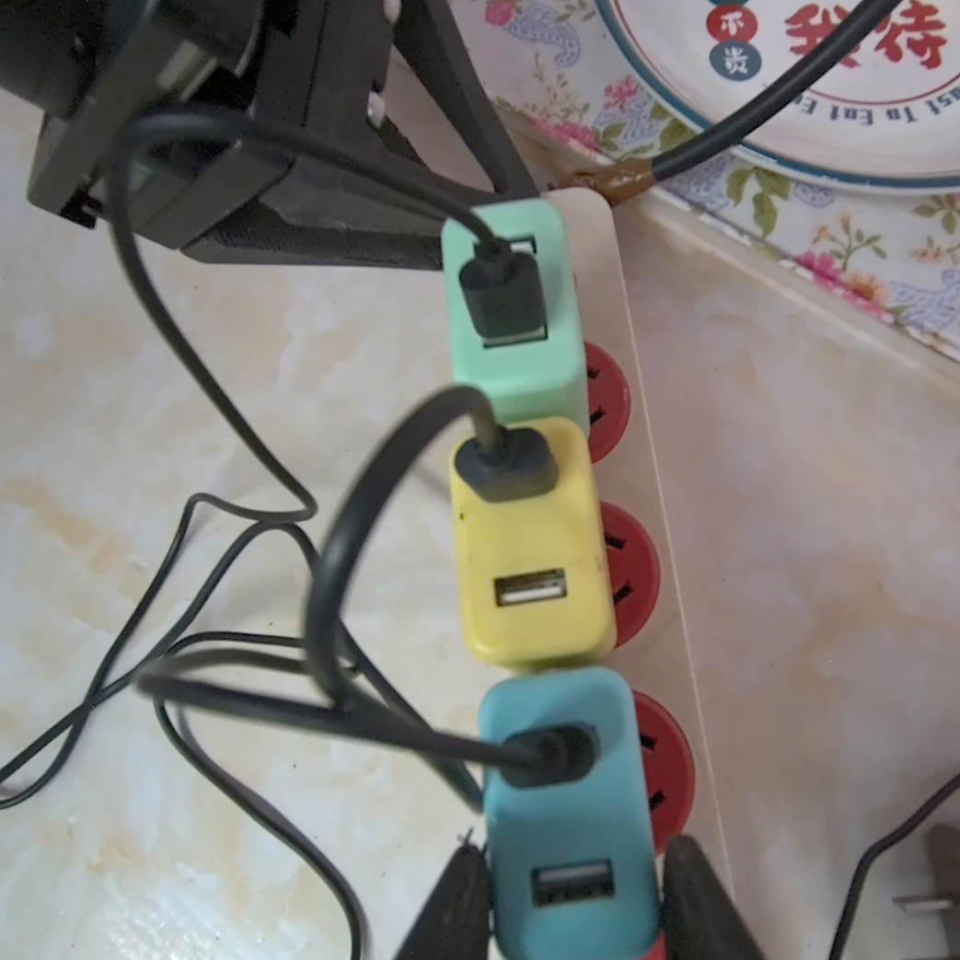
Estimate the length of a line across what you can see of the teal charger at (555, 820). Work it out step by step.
Real size ≈ 2.4 cm
Opposite edges: (487, 826), (648, 813)
Size in the image = √((648 - 487)² + (826 - 813)²) = 162 px
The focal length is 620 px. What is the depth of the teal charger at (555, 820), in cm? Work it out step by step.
Distance from the camera = focal length × real size / size in the image = 620 × 2.4 / 162 = 9.2 cm
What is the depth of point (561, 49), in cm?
23.9
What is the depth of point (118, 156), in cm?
11.9
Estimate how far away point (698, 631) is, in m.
0.183
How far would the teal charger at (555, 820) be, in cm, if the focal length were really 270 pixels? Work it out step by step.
Distance from the camera = focal length × real size / size in the image = 270 × 2.4 / 162 = 4.0 cm
